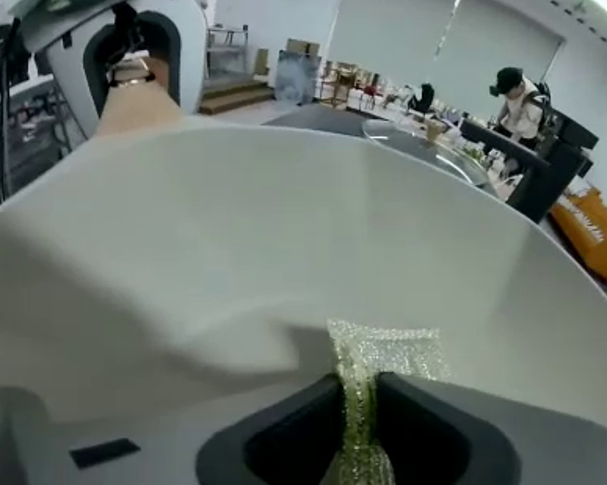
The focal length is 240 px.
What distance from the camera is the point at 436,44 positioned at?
2848mm

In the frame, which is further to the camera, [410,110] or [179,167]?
[410,110]

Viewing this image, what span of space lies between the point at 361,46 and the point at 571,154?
180.83 inches

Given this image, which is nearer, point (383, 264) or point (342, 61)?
point (383, 264)

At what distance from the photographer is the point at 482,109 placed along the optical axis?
306.7 centimetres

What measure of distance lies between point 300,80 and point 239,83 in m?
1.036

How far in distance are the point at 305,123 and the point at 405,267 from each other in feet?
1.559

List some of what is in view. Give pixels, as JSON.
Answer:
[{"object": "yellow-green mesh scrubber", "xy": [381, 352]}]

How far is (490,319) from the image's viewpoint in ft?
0.360

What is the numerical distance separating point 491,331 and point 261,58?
527.8 cm

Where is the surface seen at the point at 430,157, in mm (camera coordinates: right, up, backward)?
(277, 197, -471)

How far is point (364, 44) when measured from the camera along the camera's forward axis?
333.1 cm

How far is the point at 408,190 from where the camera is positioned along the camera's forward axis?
141 millimetres

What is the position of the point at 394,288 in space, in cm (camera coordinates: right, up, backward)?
(5.3, -2.7, -13.1)

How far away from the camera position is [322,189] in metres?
0.150

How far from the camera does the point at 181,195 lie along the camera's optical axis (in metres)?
0.136

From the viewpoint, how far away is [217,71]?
4.021m
